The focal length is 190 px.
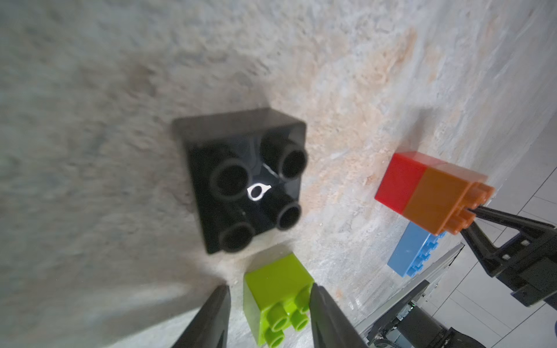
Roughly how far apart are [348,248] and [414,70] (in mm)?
105

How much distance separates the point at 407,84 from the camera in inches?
3.53

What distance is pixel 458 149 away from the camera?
6.44 inches

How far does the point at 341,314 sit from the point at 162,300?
66 mm

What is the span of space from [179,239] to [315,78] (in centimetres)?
6.7

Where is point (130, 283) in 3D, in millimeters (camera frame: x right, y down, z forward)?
(-45, 30, 62)

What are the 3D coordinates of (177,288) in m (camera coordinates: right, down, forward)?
(-0.035, 0.037, 0.073)

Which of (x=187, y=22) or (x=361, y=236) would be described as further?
(x=361, y=236)

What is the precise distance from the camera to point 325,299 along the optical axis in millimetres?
80

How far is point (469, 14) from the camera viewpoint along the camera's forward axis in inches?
3.55

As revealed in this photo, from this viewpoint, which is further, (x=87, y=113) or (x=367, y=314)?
(x=367, y=314)

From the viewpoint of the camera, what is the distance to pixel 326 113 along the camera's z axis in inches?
2.87

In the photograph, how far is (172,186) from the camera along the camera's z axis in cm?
5.6

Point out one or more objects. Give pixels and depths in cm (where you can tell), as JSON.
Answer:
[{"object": "red brick", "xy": [400, 181], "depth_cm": 11.7}, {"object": "black brick", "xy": [247, 181]}, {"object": "lime green brick", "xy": [278, 298], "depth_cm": 8.8}]

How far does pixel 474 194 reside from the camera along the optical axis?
0.10 m

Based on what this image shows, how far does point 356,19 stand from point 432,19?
0.04 m

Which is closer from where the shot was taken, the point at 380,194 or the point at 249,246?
the point at 249,246

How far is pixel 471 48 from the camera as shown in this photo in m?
0.10
